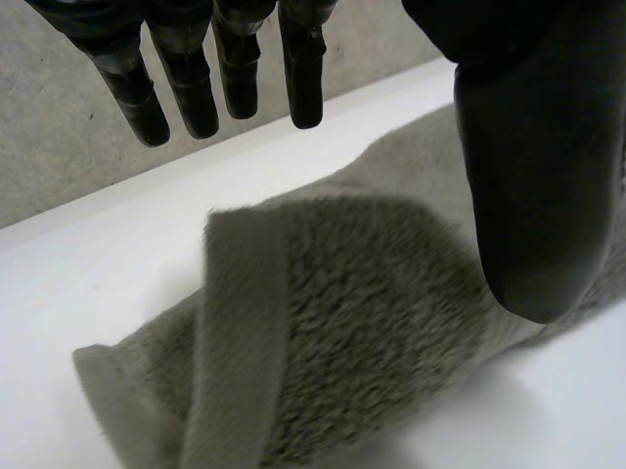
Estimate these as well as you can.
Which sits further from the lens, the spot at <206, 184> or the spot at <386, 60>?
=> It would be the spot at <386, 60>.
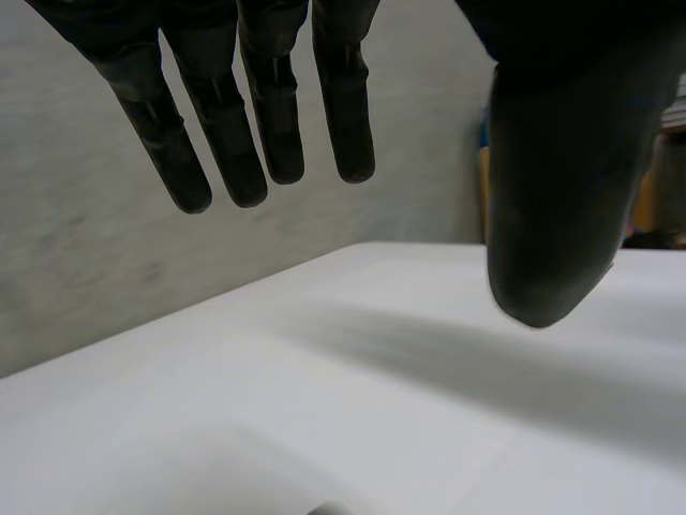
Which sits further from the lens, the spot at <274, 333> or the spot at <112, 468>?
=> It would be the spot at <274, 333>.
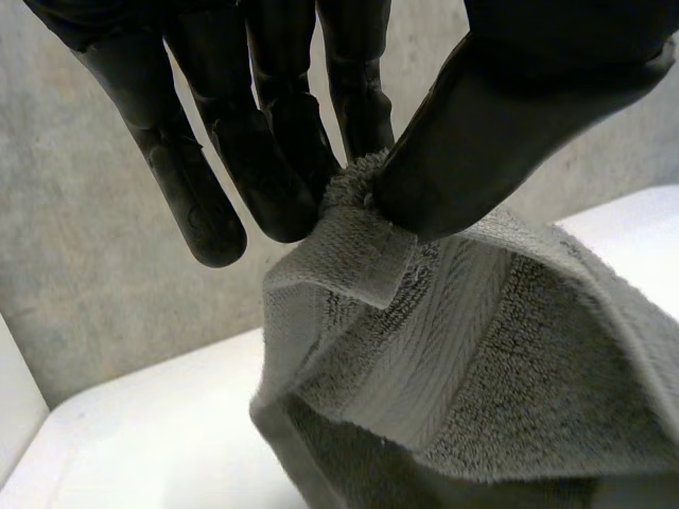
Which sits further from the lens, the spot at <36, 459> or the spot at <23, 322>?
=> It would be the spot at <23, 322>.
